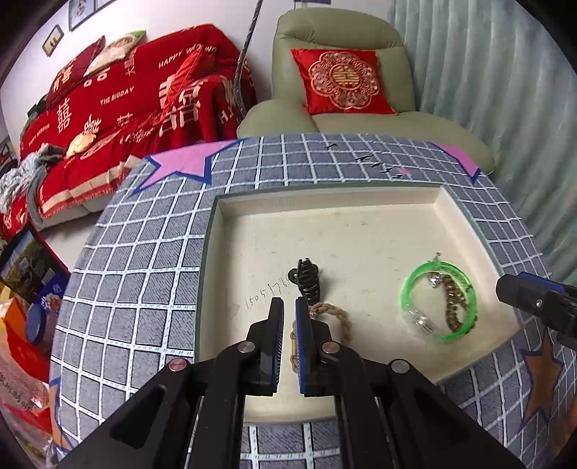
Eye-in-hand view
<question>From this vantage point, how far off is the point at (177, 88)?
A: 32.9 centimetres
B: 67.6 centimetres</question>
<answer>B: 67.6 centimetres</answer>
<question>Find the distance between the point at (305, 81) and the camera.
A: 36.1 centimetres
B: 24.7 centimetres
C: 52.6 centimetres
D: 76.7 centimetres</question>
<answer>D: 76.7 centimetres</answer>
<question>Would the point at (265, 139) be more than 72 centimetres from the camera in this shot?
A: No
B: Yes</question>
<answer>A: No</answer>
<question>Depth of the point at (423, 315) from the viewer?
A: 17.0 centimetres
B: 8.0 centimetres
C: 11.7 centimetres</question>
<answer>A: 17.0 centimetres</answer>
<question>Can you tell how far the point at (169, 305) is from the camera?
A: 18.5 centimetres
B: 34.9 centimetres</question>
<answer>A: 18.5 centimetres</answer>
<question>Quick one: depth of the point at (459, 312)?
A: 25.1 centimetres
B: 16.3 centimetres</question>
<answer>B: 16.3 centimetres</answer>
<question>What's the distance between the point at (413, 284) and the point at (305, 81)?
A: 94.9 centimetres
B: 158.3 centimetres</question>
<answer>A: 94.9 centimetres</answer>
